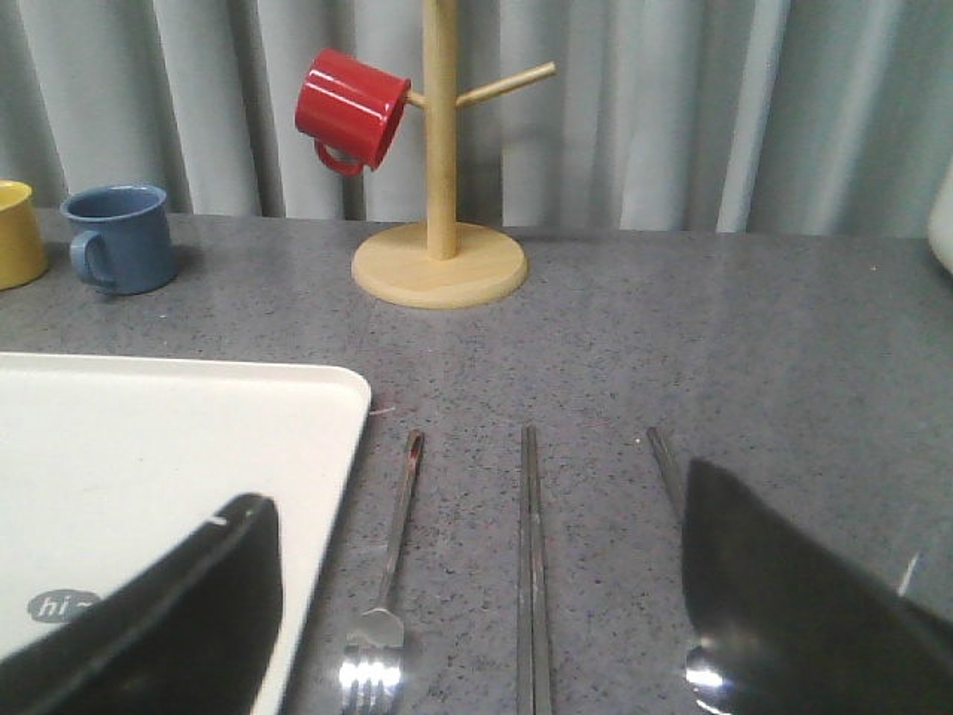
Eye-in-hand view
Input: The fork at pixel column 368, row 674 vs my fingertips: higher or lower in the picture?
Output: lower
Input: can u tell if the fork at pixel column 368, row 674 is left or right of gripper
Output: left
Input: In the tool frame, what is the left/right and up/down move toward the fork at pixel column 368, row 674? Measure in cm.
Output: 4.7 centimetres to the left, 16.4 centimetres down
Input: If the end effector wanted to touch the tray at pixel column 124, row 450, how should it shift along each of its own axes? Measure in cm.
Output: 20.3 centimetres to the left, 13.6 centimetres down, 27.3 centimetres forward
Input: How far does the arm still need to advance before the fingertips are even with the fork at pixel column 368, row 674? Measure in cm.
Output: 13.8 centimetres
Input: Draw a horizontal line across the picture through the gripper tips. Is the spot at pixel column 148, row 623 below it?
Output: yep
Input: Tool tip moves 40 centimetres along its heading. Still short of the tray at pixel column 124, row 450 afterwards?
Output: nope
